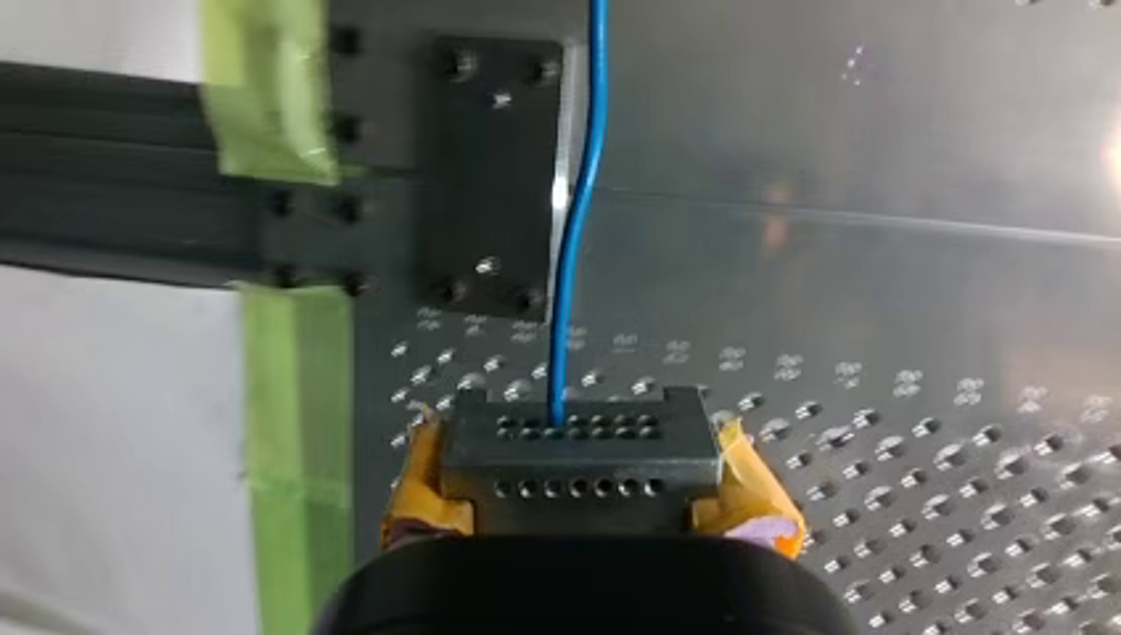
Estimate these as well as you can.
The length of the black bracket is about ten centimetres.
Seen from the camera, the black bracket lies at a depth of twenty-nine centimetres.
